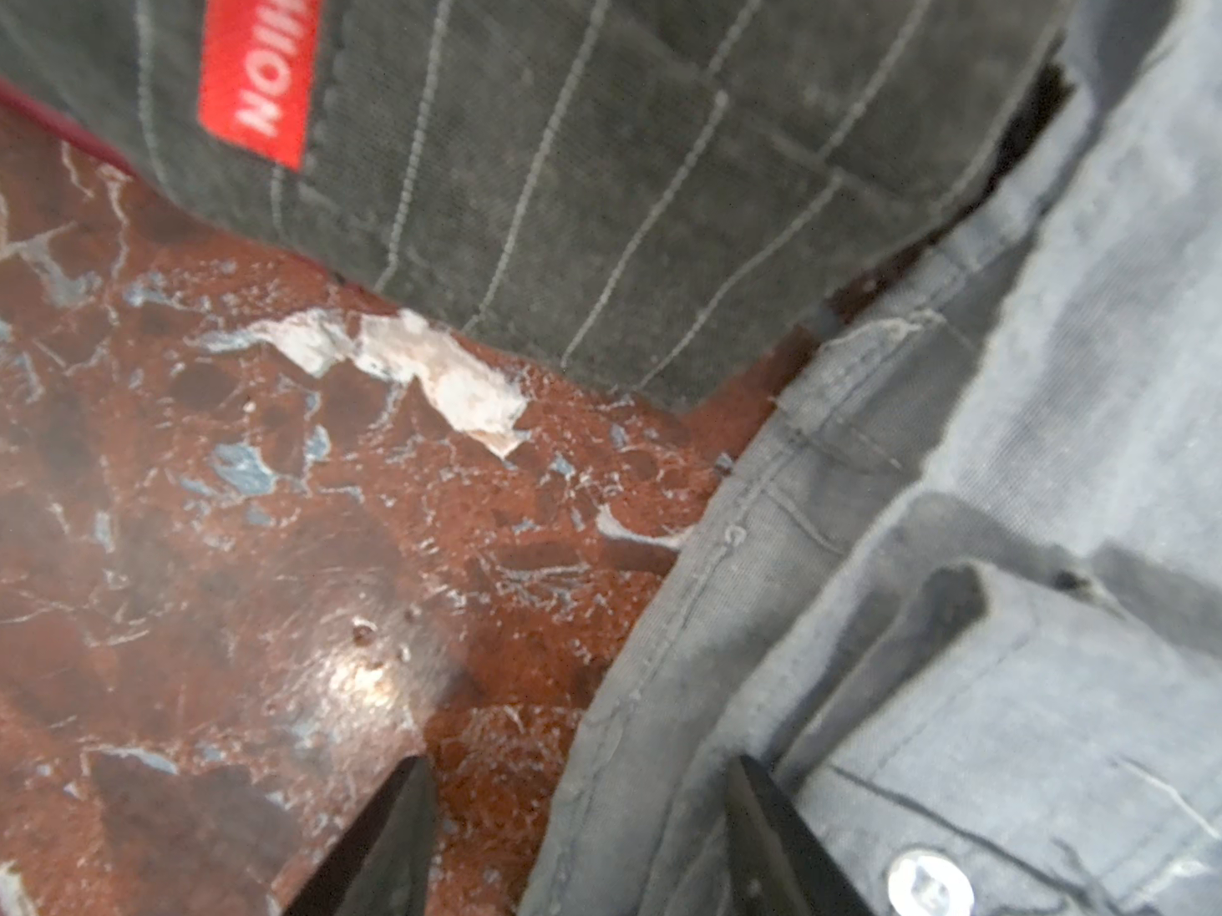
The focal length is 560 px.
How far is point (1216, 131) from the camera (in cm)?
8.0
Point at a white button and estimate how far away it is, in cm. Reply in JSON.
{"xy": [931, 889], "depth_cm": 9.1}
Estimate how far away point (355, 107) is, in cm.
5.2
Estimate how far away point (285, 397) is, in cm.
9.6
